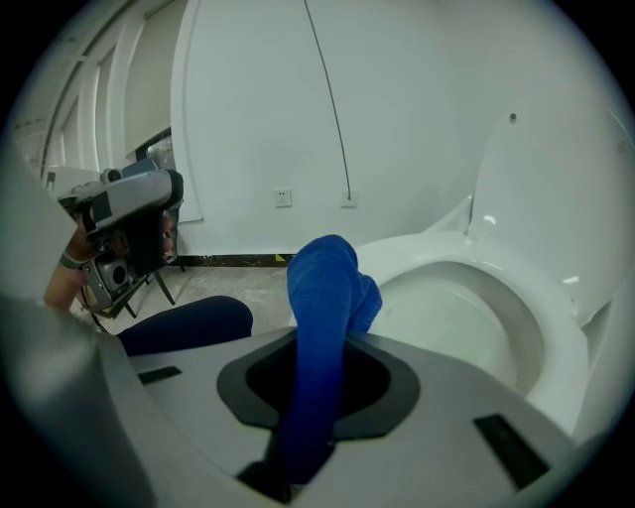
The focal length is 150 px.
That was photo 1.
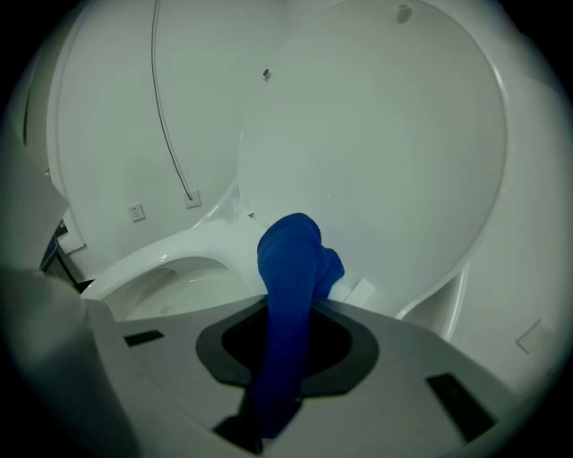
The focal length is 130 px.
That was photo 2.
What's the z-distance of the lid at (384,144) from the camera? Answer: About 8.6 cm.
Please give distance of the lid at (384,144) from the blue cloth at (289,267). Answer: About 12.4 cm.
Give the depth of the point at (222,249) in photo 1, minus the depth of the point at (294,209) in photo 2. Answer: 69.4 cm.
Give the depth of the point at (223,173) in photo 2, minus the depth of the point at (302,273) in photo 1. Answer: 56.9 cm.
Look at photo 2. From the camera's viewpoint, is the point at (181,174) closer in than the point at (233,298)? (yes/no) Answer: No.
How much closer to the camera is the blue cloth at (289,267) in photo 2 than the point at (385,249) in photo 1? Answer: 13.9 cm.
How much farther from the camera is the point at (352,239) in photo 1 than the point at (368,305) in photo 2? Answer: 74.6 cm.
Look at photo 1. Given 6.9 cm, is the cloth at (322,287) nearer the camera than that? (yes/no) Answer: No.
